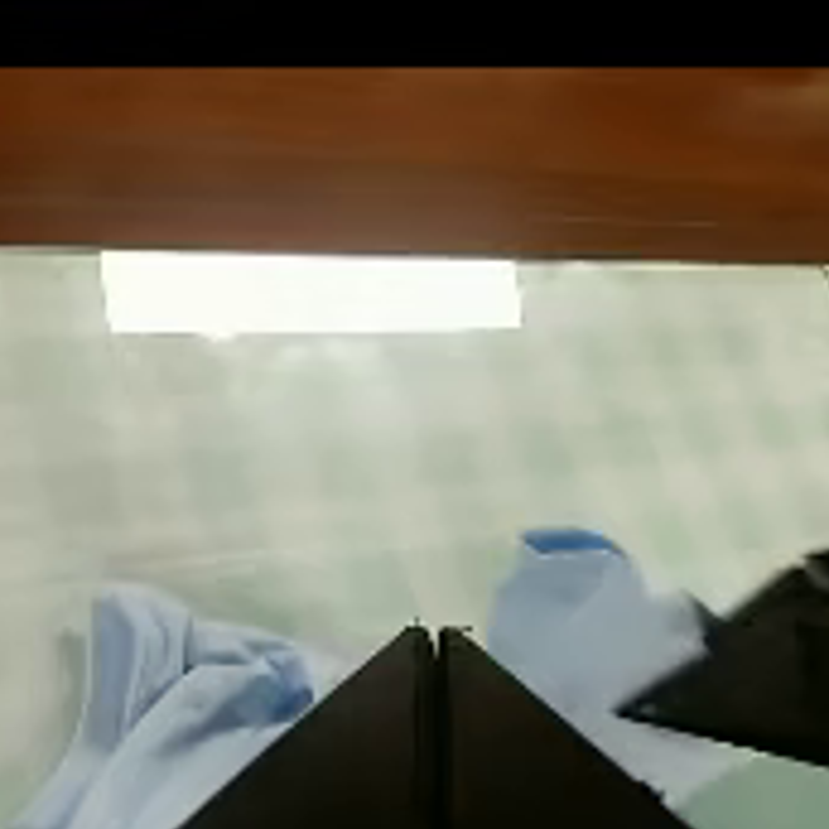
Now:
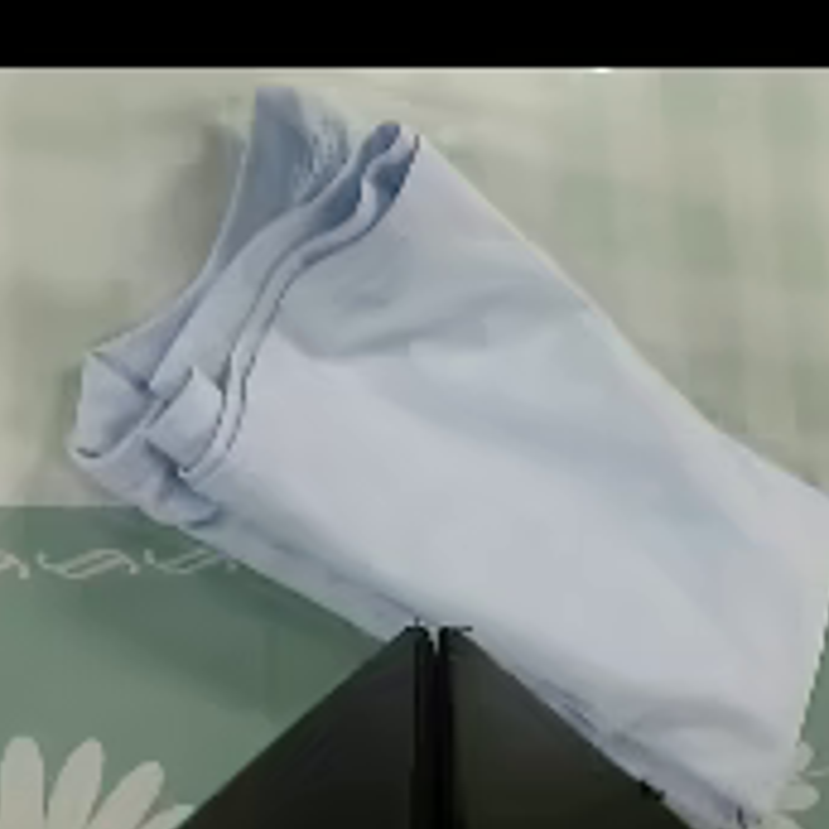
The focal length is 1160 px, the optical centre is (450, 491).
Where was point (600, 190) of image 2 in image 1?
[400, 571]
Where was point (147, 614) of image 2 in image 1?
out of view
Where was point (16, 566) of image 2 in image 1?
out of view
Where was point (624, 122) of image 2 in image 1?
[409, 512]
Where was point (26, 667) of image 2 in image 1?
out of view
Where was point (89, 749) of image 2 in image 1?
out of view
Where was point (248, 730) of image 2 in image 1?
out of view
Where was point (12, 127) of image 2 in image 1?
out of view
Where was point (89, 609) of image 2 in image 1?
out of view
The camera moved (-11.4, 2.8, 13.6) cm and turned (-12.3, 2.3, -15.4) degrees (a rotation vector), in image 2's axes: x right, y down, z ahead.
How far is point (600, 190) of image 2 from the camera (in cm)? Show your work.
Match in image 1: (400, 571)
Lens distortion: small
Corrected for the turn = (400, 571) rotated by (12.3, -2.3, 15.4) degrees = (367, 301)
Disparity in x = 367 - 600 = -233 px
Pixels from centre = 367 - 450 = -83 px
Depth = (focal length * move right - pixels from centre * move ahead) / disparity = (1160 * (-11.4) - (-83) * 13.6) / (-233) = (-13224 - (-1128.8)) / (-233) = -12095.2 / (-233) = 51.9 cm
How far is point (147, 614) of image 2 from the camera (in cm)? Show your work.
Match in image 1: out of view, so can't triangulate
Depth by eye: about 37.3 cm
